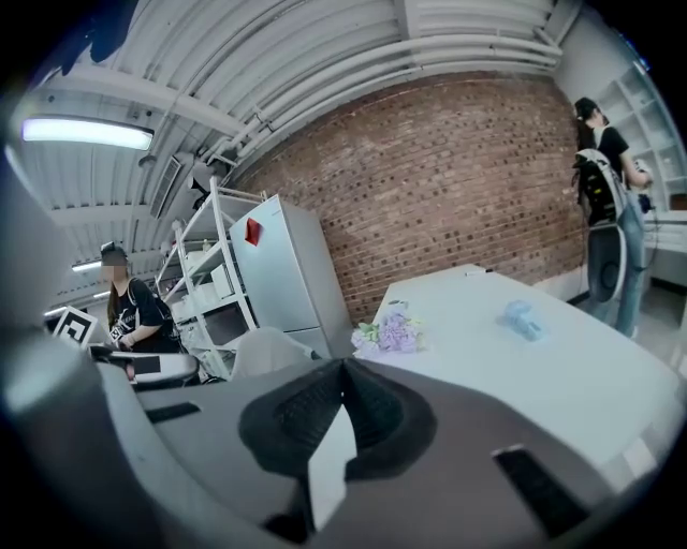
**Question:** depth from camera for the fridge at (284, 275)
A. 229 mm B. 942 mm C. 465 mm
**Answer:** B.

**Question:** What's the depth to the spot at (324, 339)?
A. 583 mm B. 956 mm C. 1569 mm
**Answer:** B.

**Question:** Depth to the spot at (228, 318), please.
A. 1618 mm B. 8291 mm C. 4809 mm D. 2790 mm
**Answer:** A.

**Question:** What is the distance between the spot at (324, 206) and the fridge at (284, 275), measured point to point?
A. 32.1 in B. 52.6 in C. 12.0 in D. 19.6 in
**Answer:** A.

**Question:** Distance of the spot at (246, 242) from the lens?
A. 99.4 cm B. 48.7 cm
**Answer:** A.

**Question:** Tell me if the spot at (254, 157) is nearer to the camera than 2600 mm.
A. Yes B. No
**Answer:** A.

